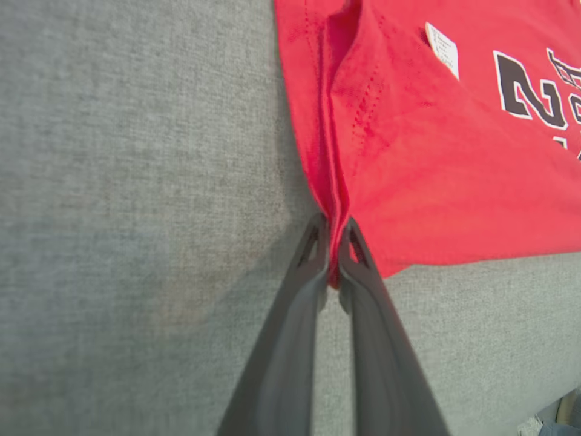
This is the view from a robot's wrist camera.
1. Which one is more distant from the lens: the spot at x=513, y=75 or the spot at x=471, y=249?
The spot at x=513, y=75, it's more distant.
2. Which one is more distant from the lens: the spot at x=187, y=327 or the spot at x=367, y=97?
The spot at x=367, y=97, it's more distant.
3. Which one is more distant from the lens: the spot at x=488, y=322 or the spot at x=64, y=364?
The spot at x=488, y=322, it's more distant.
4. Tell me the distance between the camera and the spot at x=65, y=353.
Roughly 8.5cm.
5. need distance the spot at x=488, y=322 to the spot at x=187, y=327
Roughly 16.0cm in a straight line.
6. How far apart are the spot at x=65, y=353 and the spot at x=513, y=75 in real space, point to point?
I get 26.0cm.
